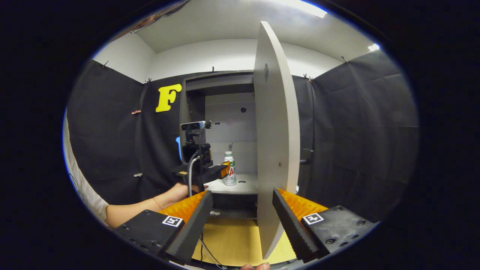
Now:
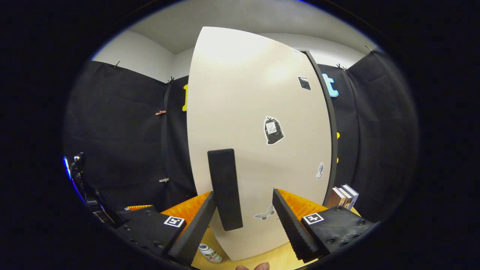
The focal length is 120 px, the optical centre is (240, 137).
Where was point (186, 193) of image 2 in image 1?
[158, 187]
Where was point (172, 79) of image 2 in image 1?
[149, 80]
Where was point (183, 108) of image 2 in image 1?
[158, 109]
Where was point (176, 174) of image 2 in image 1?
[148, 169]
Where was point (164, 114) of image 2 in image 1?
[139, 113]
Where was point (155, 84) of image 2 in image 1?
[134, 85]
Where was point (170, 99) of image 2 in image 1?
[146, 99]
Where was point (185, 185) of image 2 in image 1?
[156, 179]
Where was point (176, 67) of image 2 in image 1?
[155, 68]
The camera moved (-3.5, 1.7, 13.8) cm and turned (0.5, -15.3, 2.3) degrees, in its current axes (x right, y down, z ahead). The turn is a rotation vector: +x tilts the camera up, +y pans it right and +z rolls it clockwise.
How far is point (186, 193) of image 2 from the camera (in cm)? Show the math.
Match in image 1: (158, 187)
Lens distortion: too large to triangulate
Estimated depth ~ 85.5 cm
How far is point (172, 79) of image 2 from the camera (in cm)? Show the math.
Match in image 1: (149, 80)
Lens distortion: too large to triangulate
Estimated depth ~ 88.0 cm
